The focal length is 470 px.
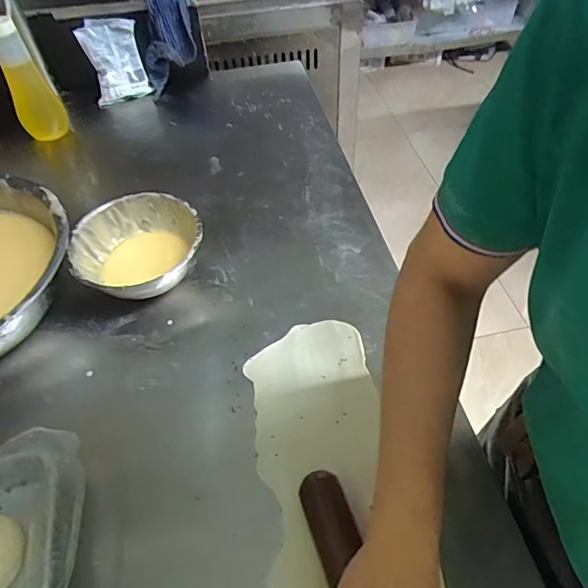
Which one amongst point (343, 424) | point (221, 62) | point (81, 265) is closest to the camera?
point (343, 424)

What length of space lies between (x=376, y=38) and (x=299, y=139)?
1.74m

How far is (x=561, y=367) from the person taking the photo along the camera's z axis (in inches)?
10.41

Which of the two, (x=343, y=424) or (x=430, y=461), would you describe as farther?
(x=343, y=424)

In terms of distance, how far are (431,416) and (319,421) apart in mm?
167

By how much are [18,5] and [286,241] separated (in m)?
0.65

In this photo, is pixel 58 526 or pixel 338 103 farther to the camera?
pixel 338 103

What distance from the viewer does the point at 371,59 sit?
2296 mm

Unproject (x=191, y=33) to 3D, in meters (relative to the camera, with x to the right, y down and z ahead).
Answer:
(-0.203, -0.516, 0.924)

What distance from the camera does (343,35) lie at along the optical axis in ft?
3.45

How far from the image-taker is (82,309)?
63.3cm

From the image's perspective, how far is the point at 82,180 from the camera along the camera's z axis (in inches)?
33.13

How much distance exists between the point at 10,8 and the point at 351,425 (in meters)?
0.88

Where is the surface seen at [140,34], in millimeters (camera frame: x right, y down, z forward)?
(-295, -500, 898)

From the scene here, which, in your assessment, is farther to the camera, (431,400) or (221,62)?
(221,62)

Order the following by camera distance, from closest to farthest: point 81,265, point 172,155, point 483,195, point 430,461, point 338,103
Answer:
point 483,195
point 430,461
point 81,265
point 172,155
point 338,103

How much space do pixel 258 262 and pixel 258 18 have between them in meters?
0.67

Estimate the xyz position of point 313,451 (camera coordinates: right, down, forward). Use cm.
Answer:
(2.0, 16.1, 47.9)

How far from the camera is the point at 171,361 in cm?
55.8

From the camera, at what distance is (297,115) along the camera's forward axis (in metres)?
0.88

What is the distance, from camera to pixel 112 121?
928mm

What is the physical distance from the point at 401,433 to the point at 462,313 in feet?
0.35

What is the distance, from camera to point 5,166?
2.833 feet
